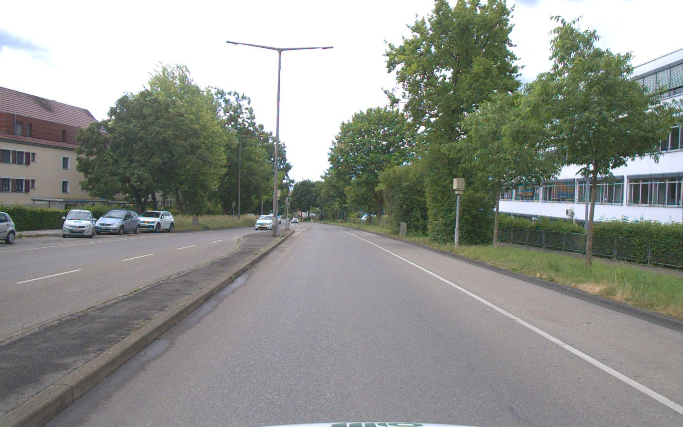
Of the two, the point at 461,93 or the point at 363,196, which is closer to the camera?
the point at 461,93

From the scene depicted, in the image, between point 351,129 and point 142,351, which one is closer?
point 142,351

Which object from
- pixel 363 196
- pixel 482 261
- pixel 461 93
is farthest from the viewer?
pixel 363 196

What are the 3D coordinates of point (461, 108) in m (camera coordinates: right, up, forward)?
(5.77, 4.90, 28.99)

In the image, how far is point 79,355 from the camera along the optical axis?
5.68 m

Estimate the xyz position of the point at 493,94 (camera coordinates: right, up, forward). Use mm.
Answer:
(6806, 5116, 26681)

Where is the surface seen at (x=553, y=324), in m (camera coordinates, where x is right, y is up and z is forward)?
(3.00, -1.59, 8.34)

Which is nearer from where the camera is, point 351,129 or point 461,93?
point 461,93

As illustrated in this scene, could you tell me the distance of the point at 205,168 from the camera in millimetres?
60366

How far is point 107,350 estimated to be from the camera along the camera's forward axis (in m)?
5.86

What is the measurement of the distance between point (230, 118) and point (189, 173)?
19.7m

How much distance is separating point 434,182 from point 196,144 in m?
27.4

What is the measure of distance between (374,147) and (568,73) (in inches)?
2218

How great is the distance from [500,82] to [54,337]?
24.3 m

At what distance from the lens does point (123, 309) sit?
27.9 feet

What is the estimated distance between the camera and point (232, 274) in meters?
13.1

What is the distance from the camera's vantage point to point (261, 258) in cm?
1888

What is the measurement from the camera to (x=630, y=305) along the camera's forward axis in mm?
9454

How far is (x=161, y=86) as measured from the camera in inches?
2404

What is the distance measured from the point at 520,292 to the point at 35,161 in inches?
2530

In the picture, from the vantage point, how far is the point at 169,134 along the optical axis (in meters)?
46.6

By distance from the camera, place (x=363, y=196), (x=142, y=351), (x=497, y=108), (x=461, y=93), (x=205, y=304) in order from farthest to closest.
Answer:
(x=363, y=196)
(x=461, y=93)
(x=497, y=108)
(x=205, y=304)
(x=142, y=351)

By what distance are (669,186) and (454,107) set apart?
874 inches
